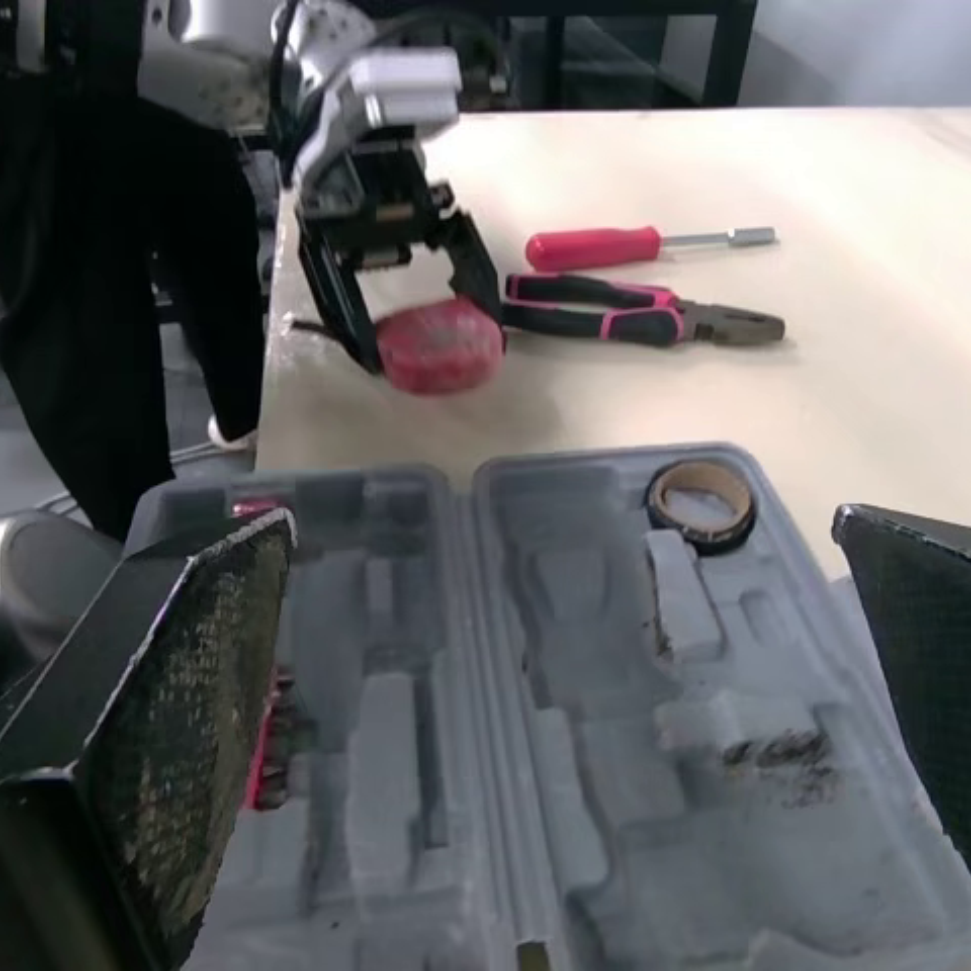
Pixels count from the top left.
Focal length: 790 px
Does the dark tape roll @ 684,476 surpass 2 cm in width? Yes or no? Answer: Yes
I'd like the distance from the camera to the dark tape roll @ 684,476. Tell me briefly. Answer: Approximately 32.2 cm.
